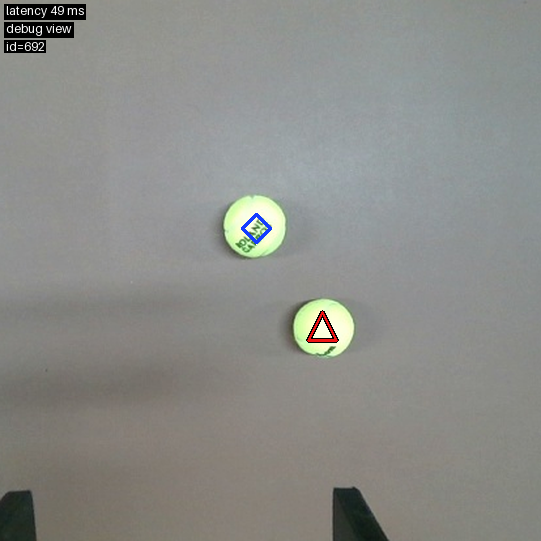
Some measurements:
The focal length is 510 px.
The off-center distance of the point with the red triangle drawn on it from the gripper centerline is 13.1cm to the right.
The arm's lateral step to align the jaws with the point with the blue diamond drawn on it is 5.7cm to the right.
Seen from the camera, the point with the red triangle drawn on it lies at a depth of 56.5cm.
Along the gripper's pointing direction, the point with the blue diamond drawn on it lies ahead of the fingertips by 39.1cm.
